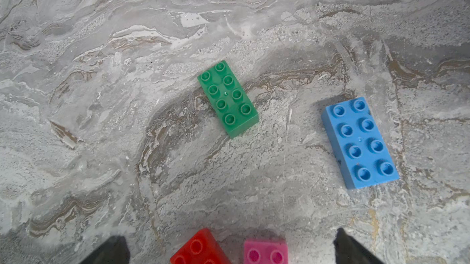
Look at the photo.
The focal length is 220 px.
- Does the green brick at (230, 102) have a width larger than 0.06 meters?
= no
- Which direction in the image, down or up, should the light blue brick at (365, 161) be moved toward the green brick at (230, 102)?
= up
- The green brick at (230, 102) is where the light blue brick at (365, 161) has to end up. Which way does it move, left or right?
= left
